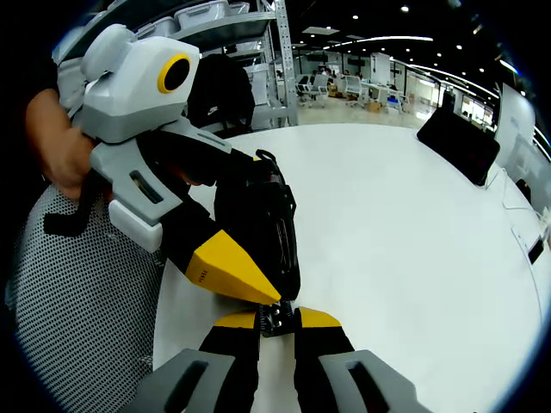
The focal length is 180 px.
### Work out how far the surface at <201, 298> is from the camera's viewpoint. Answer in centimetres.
Close to 14.3 cm.

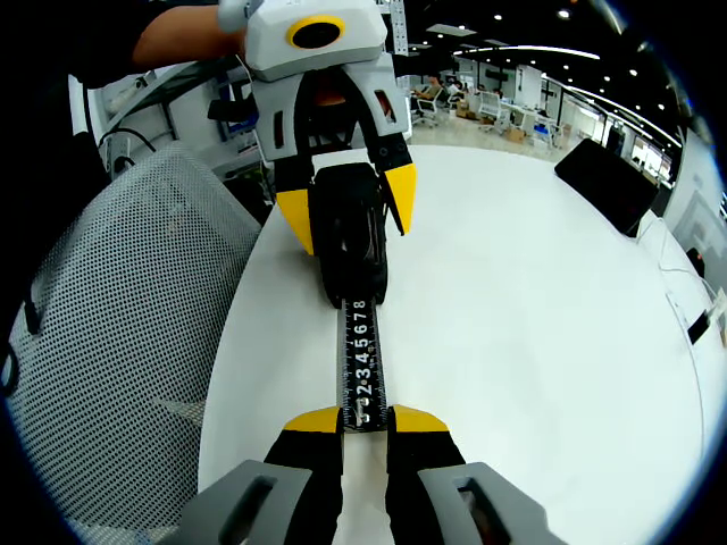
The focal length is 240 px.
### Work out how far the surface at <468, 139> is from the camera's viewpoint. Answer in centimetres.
Close to 270.6 cm.

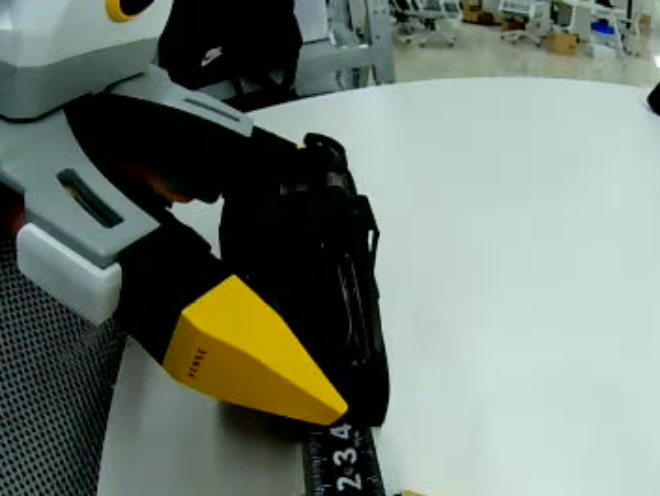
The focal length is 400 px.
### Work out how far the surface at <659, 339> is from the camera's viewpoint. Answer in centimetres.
Close to 14.0 cm.

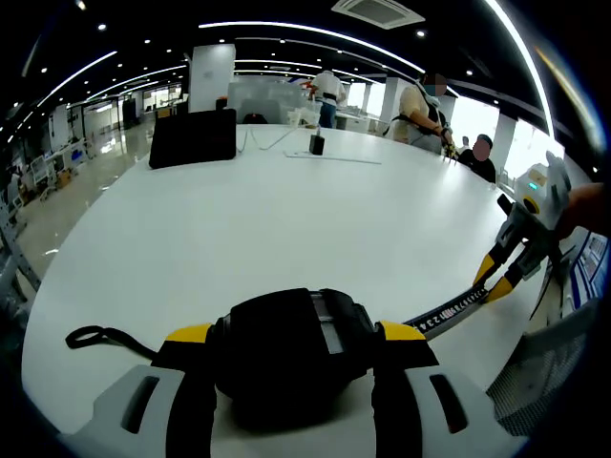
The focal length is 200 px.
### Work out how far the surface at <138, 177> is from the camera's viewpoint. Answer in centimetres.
Close to 35.7 cm.

